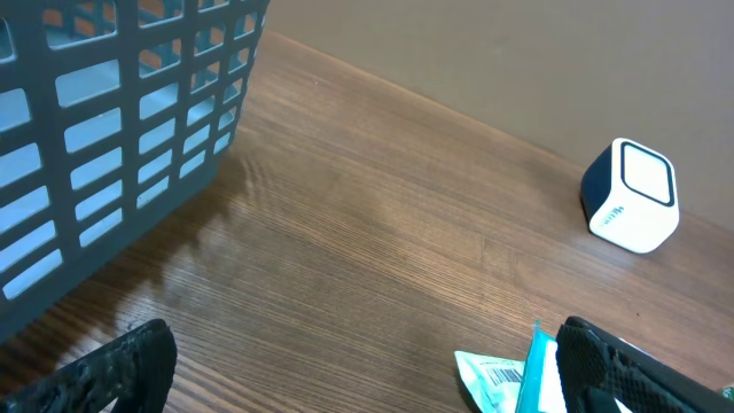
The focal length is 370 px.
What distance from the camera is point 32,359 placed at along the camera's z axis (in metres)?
0.194

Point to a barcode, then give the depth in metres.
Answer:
[501, 373], 0.244 metres

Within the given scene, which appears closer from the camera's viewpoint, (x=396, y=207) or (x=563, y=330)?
(x=563, y=330)

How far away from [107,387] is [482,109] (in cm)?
60.1

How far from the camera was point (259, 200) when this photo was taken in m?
0.326

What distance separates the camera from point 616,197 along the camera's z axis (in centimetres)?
43.6

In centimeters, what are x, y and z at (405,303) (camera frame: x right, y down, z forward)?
(2.9, 7.6, 29.7)

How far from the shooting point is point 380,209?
1.209ft

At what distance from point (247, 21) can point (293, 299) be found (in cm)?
19.3

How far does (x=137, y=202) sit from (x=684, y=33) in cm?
62.9

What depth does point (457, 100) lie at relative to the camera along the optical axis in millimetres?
593

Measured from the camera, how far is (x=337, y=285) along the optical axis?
0.289 meters

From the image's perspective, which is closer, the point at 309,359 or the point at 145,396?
the point at 145,396

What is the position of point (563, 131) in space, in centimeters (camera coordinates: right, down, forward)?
(30.6, -11.9, 58.0)

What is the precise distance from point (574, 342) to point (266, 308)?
0.692ft

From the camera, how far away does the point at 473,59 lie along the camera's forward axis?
0.548 meters

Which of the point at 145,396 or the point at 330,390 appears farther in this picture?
the point at 330,390

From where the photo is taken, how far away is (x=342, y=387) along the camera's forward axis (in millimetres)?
235
